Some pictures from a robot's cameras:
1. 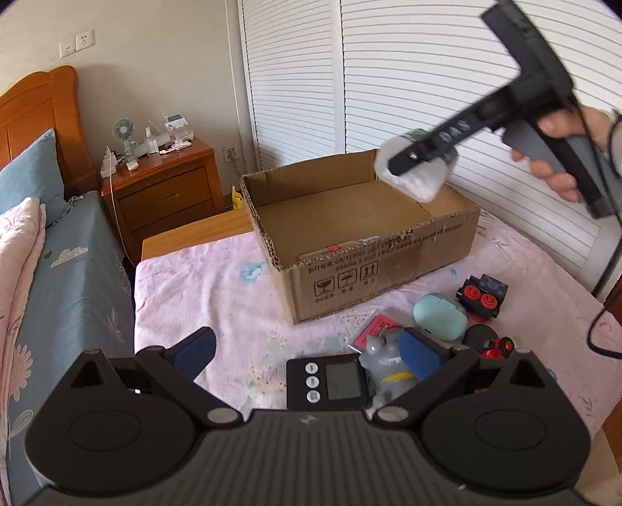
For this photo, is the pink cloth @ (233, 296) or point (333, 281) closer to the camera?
point (333, 281)

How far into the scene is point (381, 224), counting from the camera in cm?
40

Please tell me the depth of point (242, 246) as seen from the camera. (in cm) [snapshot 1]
40

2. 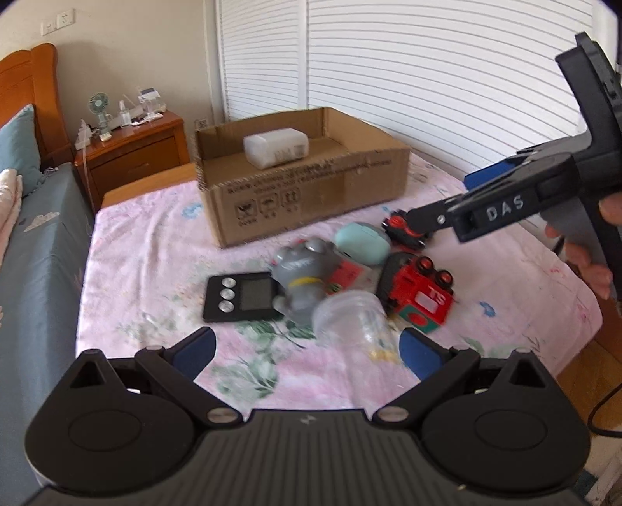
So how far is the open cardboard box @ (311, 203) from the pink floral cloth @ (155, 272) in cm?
19

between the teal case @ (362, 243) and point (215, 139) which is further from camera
point (215, 139)

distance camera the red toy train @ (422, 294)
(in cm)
21

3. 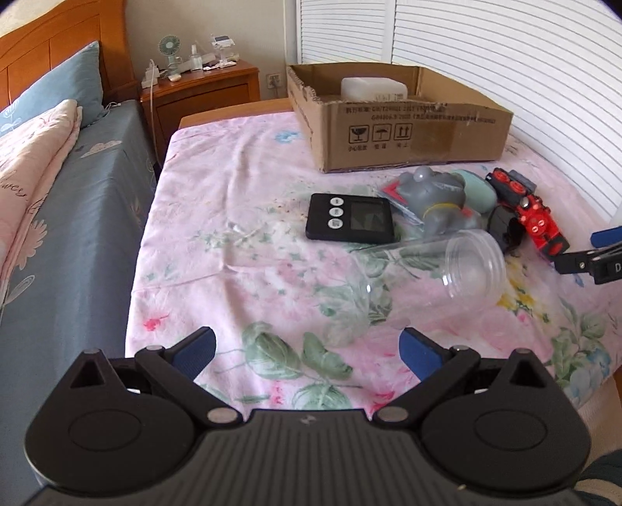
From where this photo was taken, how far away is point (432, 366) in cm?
10

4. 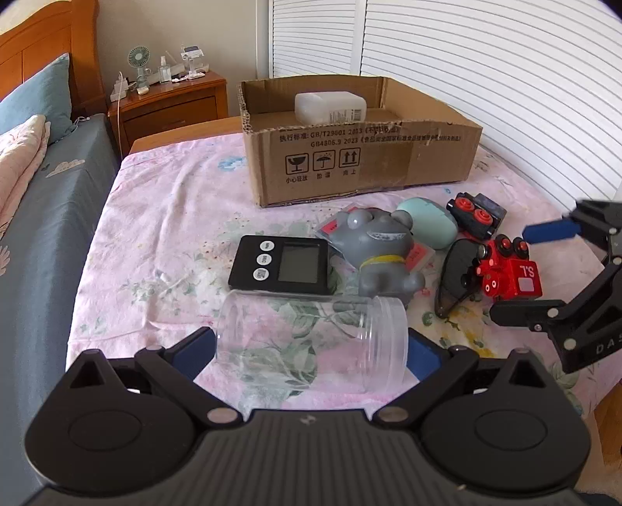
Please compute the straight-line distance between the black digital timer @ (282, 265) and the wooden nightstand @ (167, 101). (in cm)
102

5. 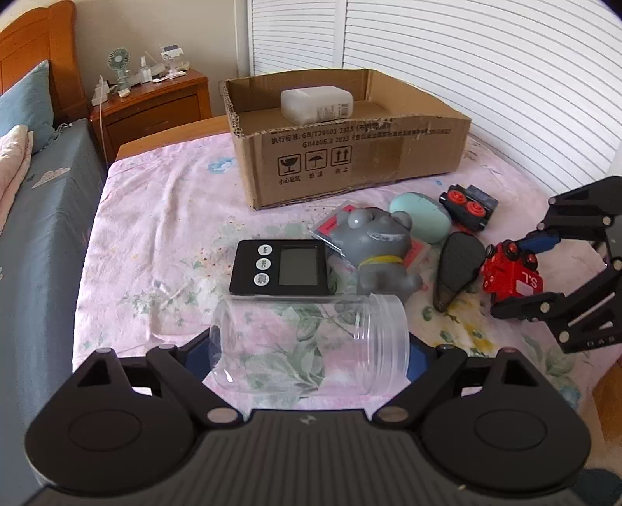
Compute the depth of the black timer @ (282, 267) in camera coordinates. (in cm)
21

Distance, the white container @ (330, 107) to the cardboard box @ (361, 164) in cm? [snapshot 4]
14

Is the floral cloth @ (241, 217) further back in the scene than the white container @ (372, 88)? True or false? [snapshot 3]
false

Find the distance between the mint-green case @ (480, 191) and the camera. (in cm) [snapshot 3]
24

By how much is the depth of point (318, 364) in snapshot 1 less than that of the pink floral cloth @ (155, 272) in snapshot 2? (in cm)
4

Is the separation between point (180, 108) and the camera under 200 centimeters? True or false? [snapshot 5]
true

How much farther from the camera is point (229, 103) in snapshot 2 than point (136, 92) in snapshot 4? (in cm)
44

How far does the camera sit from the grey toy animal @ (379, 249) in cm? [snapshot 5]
18

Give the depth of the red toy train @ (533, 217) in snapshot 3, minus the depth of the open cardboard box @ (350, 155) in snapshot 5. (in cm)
-6

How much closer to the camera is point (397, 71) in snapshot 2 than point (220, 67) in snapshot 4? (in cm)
65

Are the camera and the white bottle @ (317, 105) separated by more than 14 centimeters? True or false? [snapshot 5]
true

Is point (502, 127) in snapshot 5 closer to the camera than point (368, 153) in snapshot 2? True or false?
false

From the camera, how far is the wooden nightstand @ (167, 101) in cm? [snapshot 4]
87

